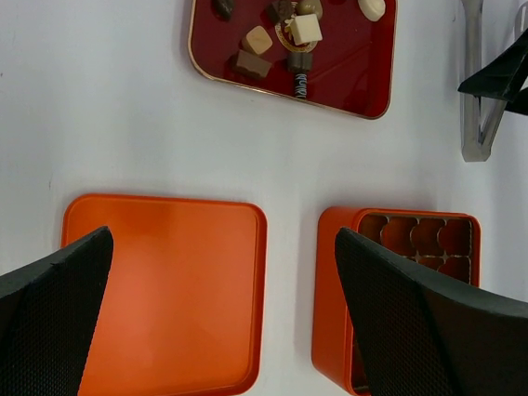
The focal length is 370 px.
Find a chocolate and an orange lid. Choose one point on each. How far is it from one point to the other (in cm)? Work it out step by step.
Chocolate: pixel (247, 64), depth ~ 34.5 cm
Orange lid: pixel (178, 338), depth ~ 33.5 cm
Offset across the image ~ 26.4 cm
Depth offset = 34.5 - 33.5 = 1.0 cm
Total distance = sqrt(offset across the image**2 + depth offset**2) = sqrt(26.4**2 + 1.0**2) = 26.4 cm
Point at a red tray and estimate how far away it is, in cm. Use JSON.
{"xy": [353, 58], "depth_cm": 41.7}
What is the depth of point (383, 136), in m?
0.434
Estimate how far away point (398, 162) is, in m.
0.442
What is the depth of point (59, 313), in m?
0.102
